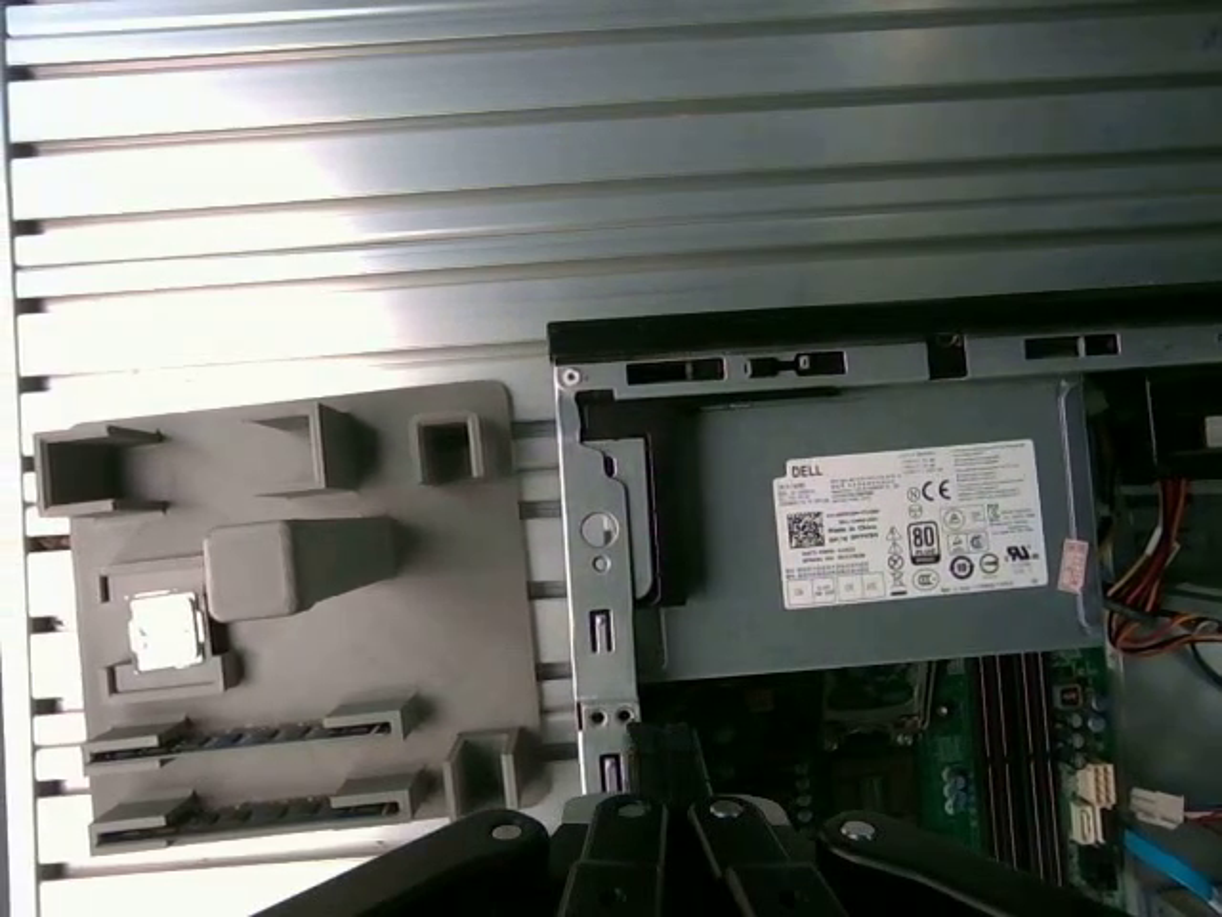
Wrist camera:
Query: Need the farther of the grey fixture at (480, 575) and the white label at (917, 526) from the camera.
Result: grey fixture
